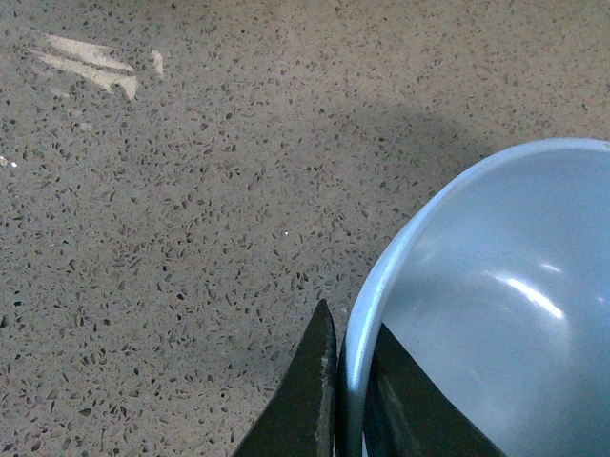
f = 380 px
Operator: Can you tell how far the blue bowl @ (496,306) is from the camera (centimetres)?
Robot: 13.1
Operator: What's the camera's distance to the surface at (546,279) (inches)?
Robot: 5.2
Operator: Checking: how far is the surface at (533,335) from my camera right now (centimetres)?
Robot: 13.2
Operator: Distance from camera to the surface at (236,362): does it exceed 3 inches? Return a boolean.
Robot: True
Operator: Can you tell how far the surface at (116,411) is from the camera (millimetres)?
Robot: 121
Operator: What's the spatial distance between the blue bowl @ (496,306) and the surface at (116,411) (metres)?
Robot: 0.131
